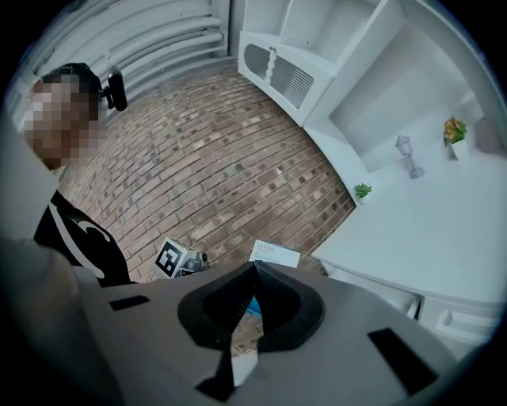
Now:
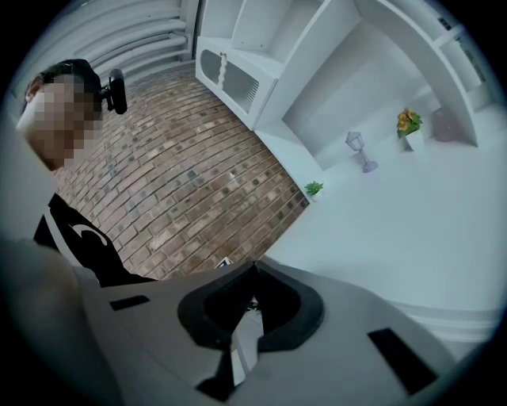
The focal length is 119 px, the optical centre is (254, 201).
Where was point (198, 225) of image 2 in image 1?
[243, 219]
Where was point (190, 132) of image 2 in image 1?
[236, 125]
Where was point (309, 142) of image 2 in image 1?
[355, 142]
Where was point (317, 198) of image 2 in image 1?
[365, 201]
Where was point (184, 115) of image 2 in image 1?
[229, 109]
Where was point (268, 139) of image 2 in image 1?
[317, 136]
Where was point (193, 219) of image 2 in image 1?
[239, 212]
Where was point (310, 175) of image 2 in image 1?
[357, 177]
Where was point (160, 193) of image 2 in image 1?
[206, 183]
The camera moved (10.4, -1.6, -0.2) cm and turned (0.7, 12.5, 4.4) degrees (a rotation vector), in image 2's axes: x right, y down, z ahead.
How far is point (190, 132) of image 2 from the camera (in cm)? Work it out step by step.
Same point in image 1: (236, 125)
Lens distortion: too large to triangulate
Depth ≈ 60.5 cm
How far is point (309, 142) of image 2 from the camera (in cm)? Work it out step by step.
Same point in image 1: (355, 142)
Lens distortion: too large to triangulate
Depth ≈ 67.7 cm
